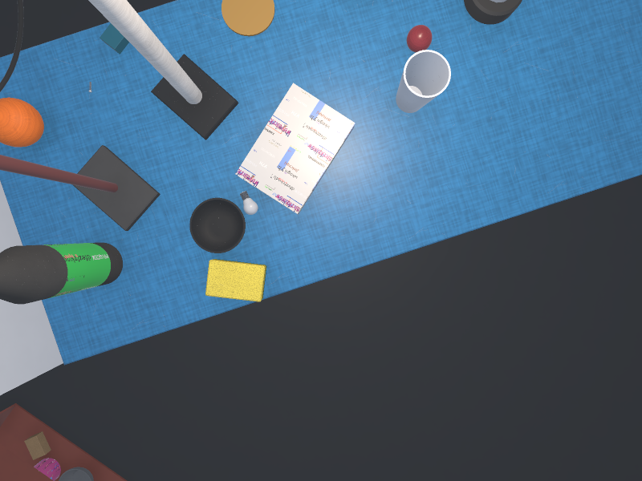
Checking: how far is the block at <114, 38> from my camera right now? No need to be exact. 65 cm
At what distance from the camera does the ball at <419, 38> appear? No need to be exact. 64 cm
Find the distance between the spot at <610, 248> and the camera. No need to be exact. 134 cm
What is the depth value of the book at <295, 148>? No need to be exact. 65 cm
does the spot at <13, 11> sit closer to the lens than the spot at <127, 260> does no
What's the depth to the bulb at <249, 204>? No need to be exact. 65 cm
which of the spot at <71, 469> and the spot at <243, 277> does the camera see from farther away the spot at <71, 469>
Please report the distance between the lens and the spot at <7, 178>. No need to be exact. 67 cm
